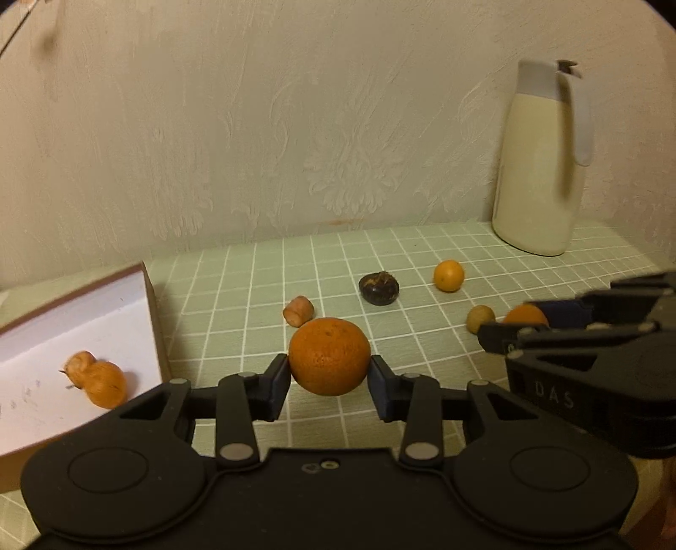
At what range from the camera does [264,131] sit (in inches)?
14.65

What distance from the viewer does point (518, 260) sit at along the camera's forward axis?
0.366 meters

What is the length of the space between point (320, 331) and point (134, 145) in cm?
39.9

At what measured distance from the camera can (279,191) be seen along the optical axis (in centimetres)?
42.2

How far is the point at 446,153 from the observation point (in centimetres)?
41.7

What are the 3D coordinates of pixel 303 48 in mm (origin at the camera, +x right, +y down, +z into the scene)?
(-37, -301, 314)

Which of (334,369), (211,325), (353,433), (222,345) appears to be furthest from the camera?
(211,325)

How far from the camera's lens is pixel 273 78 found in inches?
13.11

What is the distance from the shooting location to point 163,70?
0.295m

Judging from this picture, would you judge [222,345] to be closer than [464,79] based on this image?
Yes

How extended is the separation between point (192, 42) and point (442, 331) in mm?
450

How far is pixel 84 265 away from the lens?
42.2 cm

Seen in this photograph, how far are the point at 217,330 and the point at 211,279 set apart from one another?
94 millimetres

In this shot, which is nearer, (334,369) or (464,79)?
(334,369)

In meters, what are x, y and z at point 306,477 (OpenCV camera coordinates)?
(-0.005, 0.038, 0.055)

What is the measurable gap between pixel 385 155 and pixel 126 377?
0.415 metres

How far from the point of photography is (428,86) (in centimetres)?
35.8

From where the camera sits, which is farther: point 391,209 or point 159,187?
point 391,209

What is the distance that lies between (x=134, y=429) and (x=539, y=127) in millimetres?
446

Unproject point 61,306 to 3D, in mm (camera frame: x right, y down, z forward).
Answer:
(-323, 23, 271)

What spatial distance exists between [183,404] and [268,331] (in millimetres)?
207

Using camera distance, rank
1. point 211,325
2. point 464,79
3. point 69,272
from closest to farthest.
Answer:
point 211,325, point 464,79, point 69,272

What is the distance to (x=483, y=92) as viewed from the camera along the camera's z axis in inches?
14.34
